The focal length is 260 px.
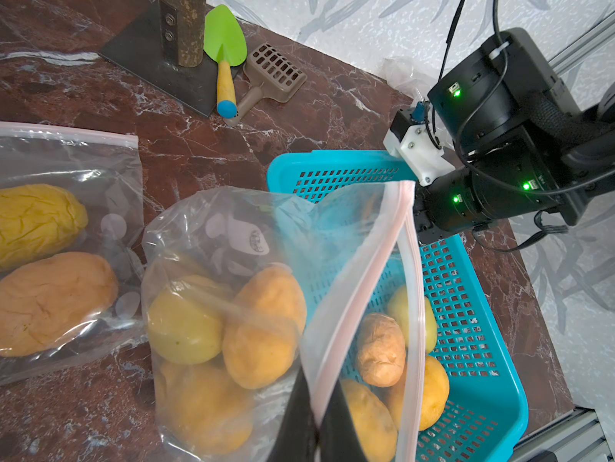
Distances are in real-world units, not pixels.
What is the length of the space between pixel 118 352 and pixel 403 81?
26.06 inches

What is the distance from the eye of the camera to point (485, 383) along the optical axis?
1.089 feet

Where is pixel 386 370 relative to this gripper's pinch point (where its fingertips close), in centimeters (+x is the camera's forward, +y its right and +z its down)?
(20.1, 8.8, 10.1)

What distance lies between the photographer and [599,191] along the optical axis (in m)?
0.159

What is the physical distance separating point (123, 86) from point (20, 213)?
200 millimetres

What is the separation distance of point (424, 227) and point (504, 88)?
131 mm

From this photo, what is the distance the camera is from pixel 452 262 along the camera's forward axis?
359 mm

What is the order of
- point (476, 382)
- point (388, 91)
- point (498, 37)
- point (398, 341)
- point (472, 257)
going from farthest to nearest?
1. point (388, 91)
2. point (472, 257)
3. point (476, 382)
4. point (398, 341)
5. point (498, 37)

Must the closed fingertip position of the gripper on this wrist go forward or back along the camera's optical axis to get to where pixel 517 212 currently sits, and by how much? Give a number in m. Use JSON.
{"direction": "forward", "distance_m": 0.107}

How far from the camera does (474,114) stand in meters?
0.188

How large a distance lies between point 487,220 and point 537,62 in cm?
11.6

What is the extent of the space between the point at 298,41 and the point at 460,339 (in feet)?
1.952

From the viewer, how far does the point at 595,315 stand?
0.544m

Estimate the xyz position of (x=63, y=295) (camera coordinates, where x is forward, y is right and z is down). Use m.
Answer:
(0.208, -0.188, 0.047)

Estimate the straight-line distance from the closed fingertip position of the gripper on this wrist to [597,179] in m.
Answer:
0.198

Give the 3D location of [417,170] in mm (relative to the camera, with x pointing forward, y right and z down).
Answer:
(278, 121, -62)

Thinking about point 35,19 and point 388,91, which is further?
point 388,91

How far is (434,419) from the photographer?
0.294 meters

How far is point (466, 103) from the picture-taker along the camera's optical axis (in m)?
0.189

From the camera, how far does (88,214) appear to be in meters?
0.270

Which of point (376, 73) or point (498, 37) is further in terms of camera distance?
point (376, 73)

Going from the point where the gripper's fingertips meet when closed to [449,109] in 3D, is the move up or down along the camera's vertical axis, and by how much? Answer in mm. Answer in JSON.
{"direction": "up", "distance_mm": 140}

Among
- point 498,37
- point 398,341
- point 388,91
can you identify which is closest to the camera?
point 498,37

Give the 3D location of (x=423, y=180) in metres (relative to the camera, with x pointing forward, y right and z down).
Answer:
(0.276, 0.127, -0.052)

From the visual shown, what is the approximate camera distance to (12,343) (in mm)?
196

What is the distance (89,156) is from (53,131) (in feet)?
0.119

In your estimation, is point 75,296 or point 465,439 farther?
point 465,439
